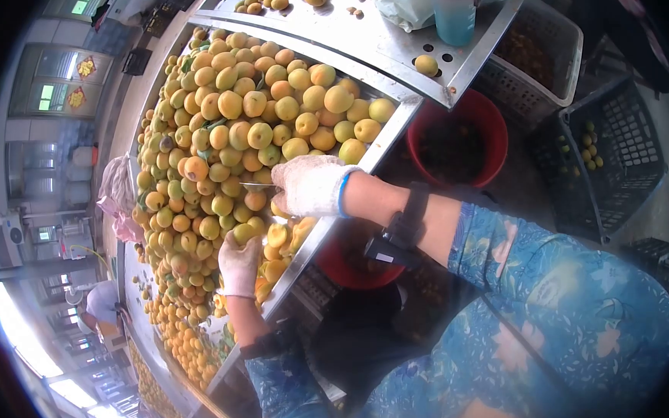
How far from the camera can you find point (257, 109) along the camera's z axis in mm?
364

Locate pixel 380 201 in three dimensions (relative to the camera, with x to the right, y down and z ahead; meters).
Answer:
(0.046, -0.008, 0.236)

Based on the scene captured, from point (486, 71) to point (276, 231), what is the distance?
25.37 inches

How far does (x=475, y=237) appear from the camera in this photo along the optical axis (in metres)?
0.21

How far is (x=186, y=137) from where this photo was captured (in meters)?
0.40

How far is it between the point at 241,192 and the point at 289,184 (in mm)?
226

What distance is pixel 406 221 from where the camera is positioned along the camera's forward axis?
23.2 centimetres

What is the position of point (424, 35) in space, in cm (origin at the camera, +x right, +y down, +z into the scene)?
(16.2, -32.0, 32.6)

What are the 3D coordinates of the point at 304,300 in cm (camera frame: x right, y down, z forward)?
(-8.5, 25.1, 61.4)

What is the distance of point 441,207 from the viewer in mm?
229

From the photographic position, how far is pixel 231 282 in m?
0.32

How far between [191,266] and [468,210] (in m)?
0.60

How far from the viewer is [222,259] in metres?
0.35

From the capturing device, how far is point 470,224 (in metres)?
0.21

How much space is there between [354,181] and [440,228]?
101mm

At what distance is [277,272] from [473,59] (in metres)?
0.51

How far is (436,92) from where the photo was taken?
286 mm
